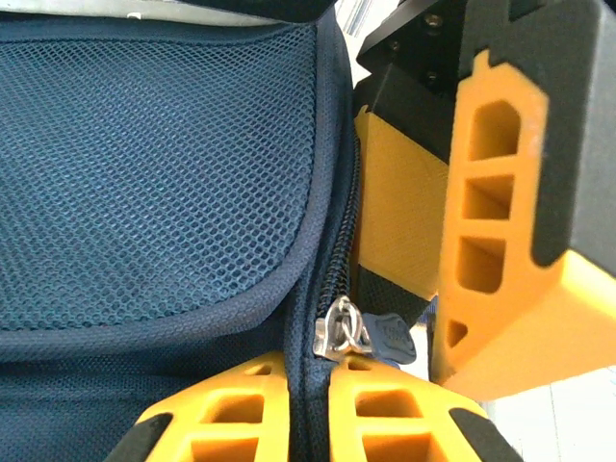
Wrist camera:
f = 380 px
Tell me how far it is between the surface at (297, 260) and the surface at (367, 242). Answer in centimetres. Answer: Around 2.8 centimeters.
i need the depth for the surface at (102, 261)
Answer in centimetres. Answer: Around 8.1 centimeters.
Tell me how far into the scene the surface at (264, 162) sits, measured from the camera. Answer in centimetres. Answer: Around 8.9 centimeters.
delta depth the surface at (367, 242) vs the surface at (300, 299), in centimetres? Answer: Around 2.1 centimeters.
